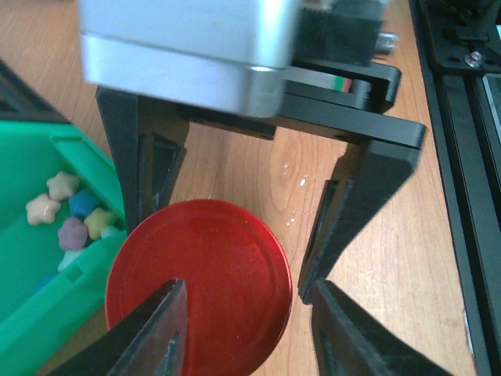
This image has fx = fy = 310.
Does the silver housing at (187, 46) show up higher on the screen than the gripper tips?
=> yes
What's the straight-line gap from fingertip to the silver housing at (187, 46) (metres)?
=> 0.073 m
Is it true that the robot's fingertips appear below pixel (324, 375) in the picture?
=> no
